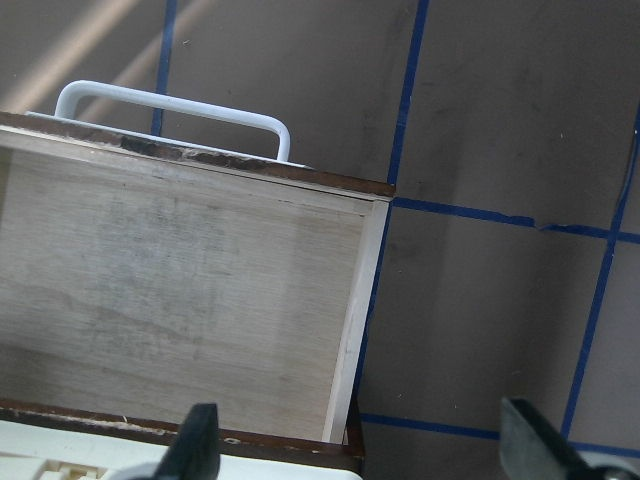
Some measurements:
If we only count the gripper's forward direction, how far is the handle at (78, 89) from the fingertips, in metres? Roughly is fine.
0.18
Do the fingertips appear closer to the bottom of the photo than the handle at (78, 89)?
yes
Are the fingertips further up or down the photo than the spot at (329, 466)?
up
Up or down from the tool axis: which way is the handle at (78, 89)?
up
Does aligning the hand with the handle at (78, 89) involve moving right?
no
